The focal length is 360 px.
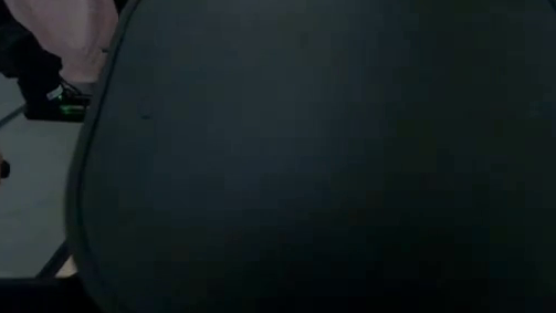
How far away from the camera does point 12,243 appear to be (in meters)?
0.458

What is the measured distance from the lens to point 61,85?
68.1cm

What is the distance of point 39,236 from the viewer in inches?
18.22

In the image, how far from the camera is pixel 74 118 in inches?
26.49

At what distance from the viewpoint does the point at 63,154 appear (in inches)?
23.63

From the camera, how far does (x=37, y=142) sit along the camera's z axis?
0.635 meters

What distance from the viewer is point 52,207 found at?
1.655 ft

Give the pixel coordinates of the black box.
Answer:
(344, 142)

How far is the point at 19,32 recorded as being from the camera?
0.595 m
